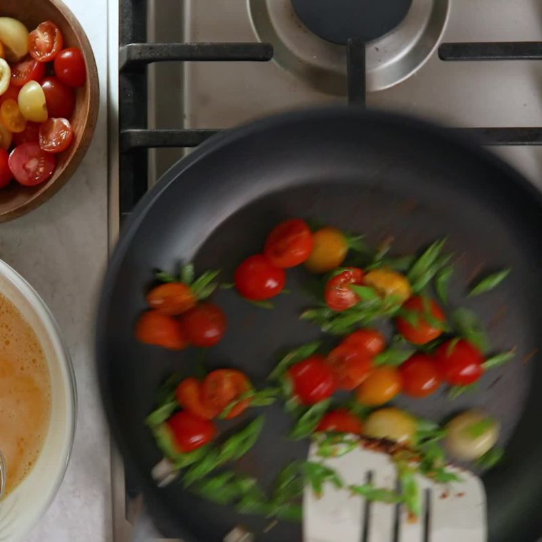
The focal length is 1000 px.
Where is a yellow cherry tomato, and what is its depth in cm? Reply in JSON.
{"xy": [391, 425], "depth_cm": 55.2}
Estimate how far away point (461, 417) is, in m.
0.56
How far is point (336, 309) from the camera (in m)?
0.55
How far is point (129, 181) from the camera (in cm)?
55.4
